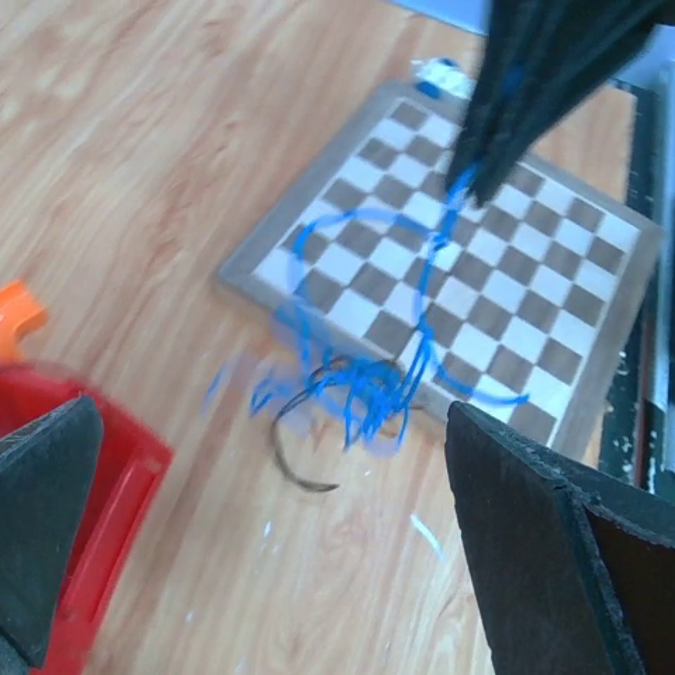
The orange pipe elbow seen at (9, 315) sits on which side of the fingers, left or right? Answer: Left, no doubt.
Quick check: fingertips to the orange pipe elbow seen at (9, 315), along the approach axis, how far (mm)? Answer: Around 194 mm to go.
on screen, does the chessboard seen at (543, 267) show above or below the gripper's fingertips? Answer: In the picture, the chessboard seen at (543, 267) is above the gripper's fingertips.
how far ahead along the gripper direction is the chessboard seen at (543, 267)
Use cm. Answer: About 27.8 cm.
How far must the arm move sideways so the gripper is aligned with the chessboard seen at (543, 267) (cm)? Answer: Estimate: 21.8 cm to the right.
